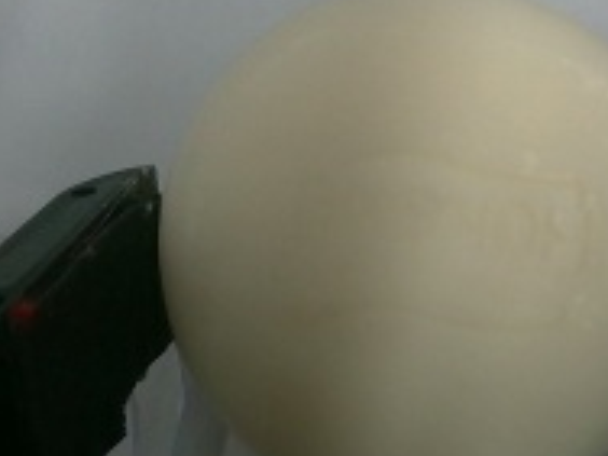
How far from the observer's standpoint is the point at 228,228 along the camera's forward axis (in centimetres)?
7.5

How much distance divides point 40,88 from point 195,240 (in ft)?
0.204

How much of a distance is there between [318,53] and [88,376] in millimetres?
41

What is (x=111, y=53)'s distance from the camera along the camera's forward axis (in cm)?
12.1

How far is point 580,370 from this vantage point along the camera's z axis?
6.9cm

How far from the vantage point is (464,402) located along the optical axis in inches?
2.76

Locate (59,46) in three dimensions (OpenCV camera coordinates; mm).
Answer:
(-41, -31, 122)

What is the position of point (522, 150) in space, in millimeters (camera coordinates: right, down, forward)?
(22, -8, 67)

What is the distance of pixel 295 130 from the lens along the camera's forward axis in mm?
72

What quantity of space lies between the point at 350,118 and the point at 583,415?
38 mm

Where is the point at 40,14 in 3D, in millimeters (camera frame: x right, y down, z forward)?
(-44, -37, 122)

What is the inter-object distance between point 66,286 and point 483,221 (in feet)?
0.138

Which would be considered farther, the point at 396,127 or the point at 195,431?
the point at 195,431

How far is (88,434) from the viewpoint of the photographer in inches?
3.01

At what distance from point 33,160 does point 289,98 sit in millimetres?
68

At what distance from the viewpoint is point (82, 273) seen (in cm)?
7.5

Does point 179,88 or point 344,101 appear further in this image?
point 179,88

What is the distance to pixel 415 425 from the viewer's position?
71 millimetres

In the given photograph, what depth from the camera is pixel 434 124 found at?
0.223 ft

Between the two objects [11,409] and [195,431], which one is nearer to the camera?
[11,409]
